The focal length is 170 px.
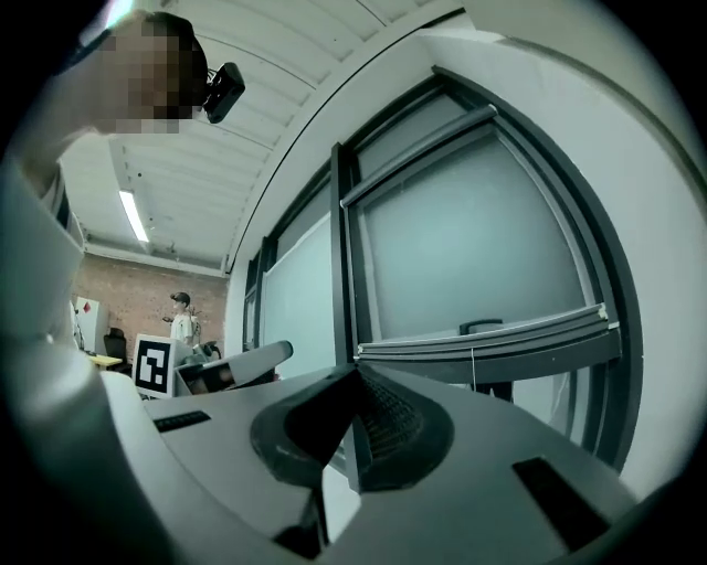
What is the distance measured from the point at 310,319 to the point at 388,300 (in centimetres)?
60.9

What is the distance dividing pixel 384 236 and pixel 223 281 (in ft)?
12.898

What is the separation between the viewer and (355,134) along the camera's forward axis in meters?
1.053

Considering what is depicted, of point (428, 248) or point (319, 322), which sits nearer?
point (428, 248)

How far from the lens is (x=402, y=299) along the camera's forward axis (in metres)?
0.646

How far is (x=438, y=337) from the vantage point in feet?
1.702

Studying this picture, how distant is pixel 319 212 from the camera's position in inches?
55.59

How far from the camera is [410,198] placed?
0.689m

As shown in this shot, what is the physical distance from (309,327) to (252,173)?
183.1cm

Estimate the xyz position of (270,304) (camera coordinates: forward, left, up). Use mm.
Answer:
(1771, 976, -254)

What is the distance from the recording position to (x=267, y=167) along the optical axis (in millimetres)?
1426

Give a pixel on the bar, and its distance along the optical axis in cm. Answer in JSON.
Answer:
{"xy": [486, 337], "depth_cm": 37.6}

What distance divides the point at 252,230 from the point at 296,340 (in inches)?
70.68

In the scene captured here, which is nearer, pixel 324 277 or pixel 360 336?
pixel 360 336

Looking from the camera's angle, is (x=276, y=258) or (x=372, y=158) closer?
(x=372, y=158)

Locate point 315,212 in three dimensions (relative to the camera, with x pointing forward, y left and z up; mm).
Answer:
(1484, 381, 656)

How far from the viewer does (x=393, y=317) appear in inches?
26.03

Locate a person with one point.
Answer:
(179, 315)

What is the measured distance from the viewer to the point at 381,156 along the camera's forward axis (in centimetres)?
100.3
